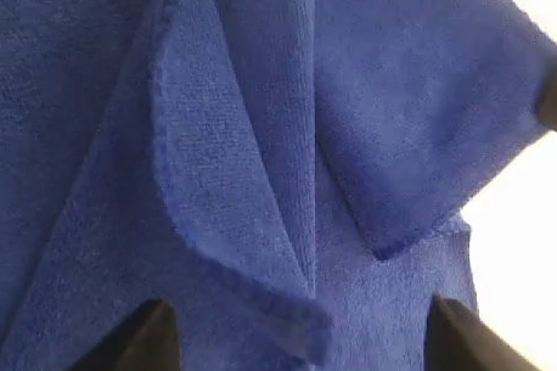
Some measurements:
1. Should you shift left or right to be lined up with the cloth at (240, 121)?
left
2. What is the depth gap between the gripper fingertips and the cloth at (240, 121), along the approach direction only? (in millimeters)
about 64 millimeters
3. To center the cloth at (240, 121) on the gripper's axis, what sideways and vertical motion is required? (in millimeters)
17 millimeters to the left and 29 millimeters up
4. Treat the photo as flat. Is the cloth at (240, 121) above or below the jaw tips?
above
